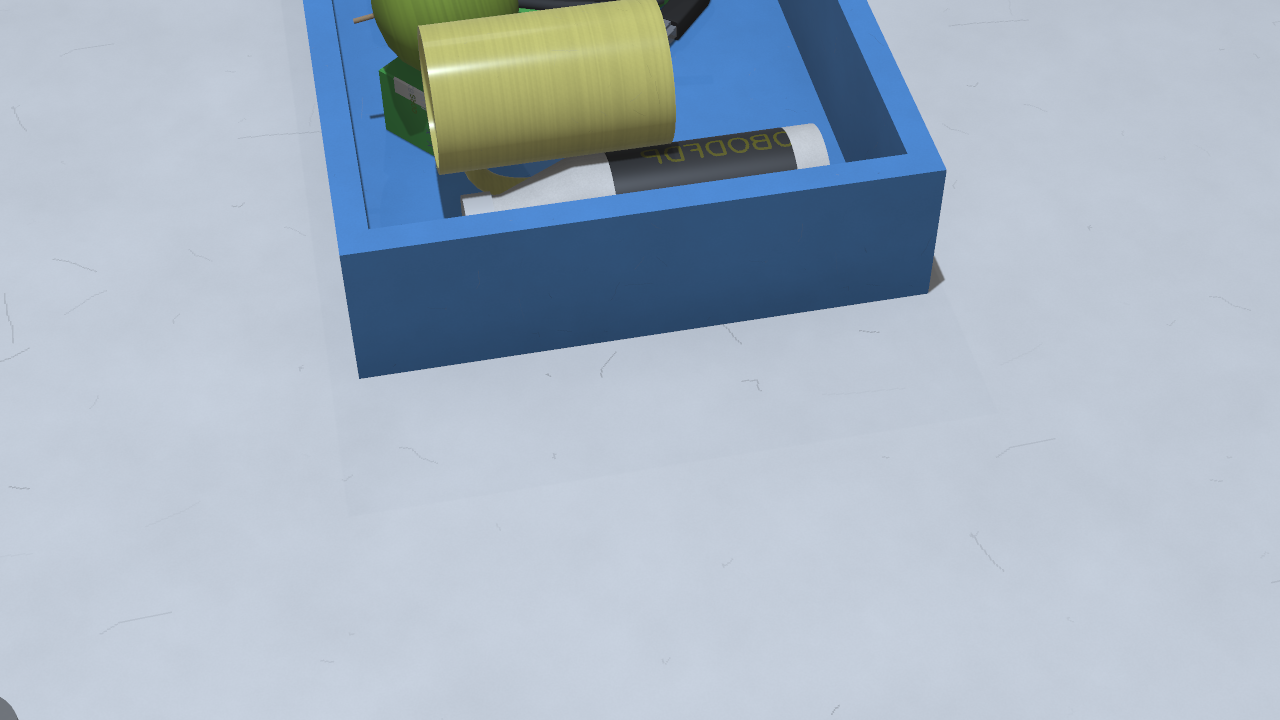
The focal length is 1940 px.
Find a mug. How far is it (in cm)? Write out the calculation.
Pixel: (546, 87)
Edges: (427, 113), (673, 82)
Span in pixels = √((673 − 427)² + (113 − 82)²) = 248 px
Physical span ≈ 10.7 cm
Distance from the camera = focal length × physical span ÷ span in pixels = 1940 × 10.7 ÷ 248 = 83.7 cm
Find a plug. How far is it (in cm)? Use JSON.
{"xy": [681, 16], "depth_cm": 100.1}
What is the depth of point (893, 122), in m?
0.851
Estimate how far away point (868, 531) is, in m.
0.791
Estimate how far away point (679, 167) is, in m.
0.864
